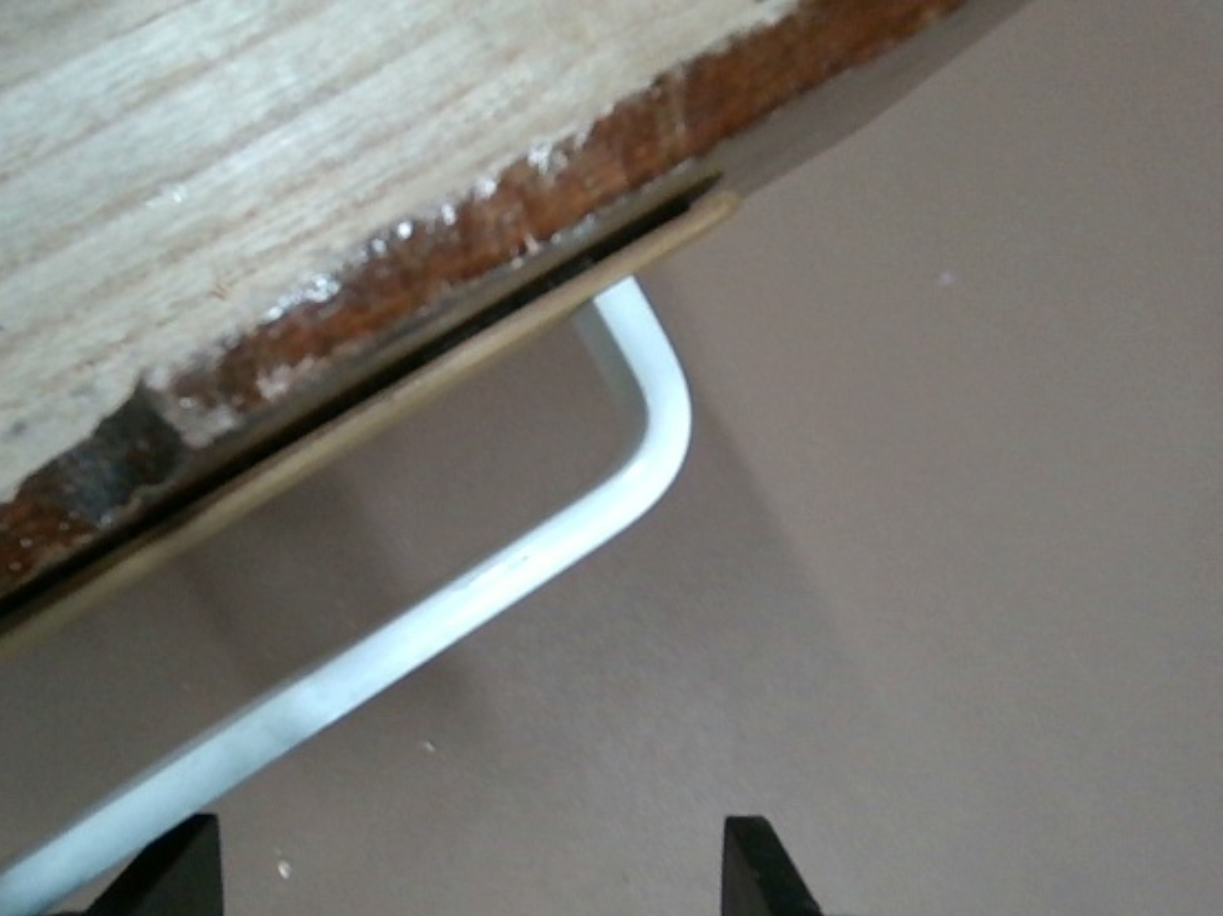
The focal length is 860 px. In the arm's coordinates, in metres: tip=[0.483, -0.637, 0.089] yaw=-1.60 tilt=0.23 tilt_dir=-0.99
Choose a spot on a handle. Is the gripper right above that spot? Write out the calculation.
Handle: pixel (475, 599)
Going straight down, the gripper lands at: (431, 759)
Offset right in the picture ≈ -0.001 m
Offset up in the picture ≈ 0.051 m
Picture right, in the arm's axes = (cos(yaw), sin(yaw)) = (cos(-1.60), sin(-1.60)) = (-0.029, -1.000)
Picture up, in the arm's axes = (-sin(yaw), cos(yaw)) = (1.000, -0.029)
Move = offset right · picture right + offset up · picture up = -0.001 · (-0.029, -1.000) + 0.051 · (1.000, -0.029) = (0.051, 0.000) m
Goal = tip + move = (0.483, -0.637) + (0.051, 0.000) = (0.534, -0.637) m
Length of the move = √(0.051² + 0.000²) = 0.051 m
Lined up (within 0.02 m)? 0.051 ≥ 0.02, so no
